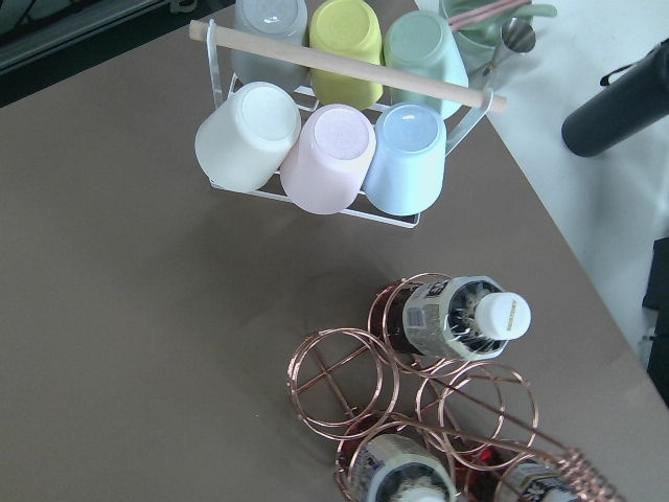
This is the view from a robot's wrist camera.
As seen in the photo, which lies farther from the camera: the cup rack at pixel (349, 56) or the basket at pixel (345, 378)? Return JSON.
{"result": "basket"}
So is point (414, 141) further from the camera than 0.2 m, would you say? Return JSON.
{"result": true}
